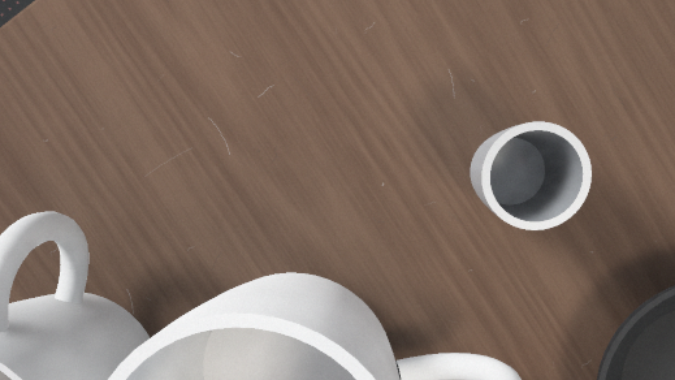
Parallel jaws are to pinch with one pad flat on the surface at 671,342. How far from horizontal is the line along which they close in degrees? 90
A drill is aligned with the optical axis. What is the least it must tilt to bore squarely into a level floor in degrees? 6
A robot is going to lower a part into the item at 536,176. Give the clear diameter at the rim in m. 0.028
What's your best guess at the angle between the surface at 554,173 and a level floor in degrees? 87
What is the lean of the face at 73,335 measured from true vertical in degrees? 3
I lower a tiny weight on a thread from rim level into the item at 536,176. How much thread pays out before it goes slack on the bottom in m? 0.048
